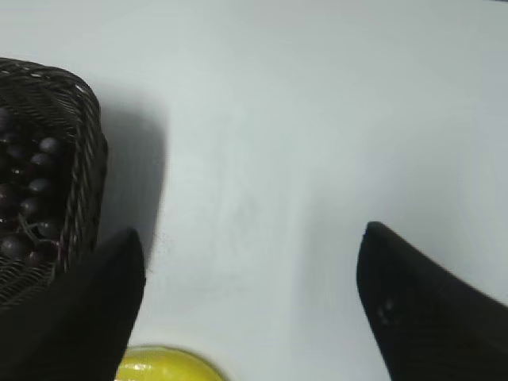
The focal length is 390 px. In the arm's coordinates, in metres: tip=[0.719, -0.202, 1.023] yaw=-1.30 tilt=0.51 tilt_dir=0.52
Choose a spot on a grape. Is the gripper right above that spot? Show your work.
Grape: at (17, 246)
Spot straight below the gripper: (282, 221)
Offset right in the image ≈ -0.215 m
Offset up in the image ≈ -0.018 m
Image right, in the arm's axes = (cos(yaw), sin(yaw)) = (cos(-1.30), sin(-1.30)) = (0.267, -0.964)
Image up, in the arm's axes = (-sin(yaw), cos(yaw)) = (0.964, 0.267)
Move = offset right × image right + offset up × image up = -0.215 × (0.267, -0.964) + (-0.018) × (0.964, 0.267) = (-0.075, 0.202) m
Goal = tip + move = (0.719, -0.202) + (-0.075, 0.202) = (0.644, 0.000) m
Length of the move = √((-0.075)² + 0.202²) = 0.215 m
Lined up (within 0.02 m)? 0.215 ≥ 0.02, so no
